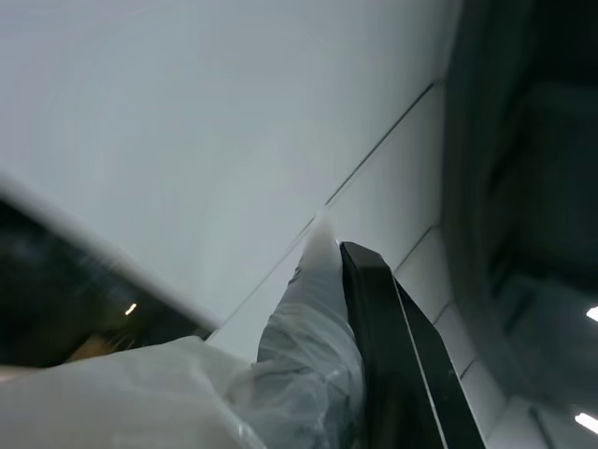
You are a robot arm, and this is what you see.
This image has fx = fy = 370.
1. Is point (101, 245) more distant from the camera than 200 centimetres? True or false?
False.
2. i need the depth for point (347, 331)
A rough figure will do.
7 centimetres.
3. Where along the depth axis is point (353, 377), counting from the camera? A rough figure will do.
7 centimetres.
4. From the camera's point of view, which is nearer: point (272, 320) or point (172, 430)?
Point (272, 320).
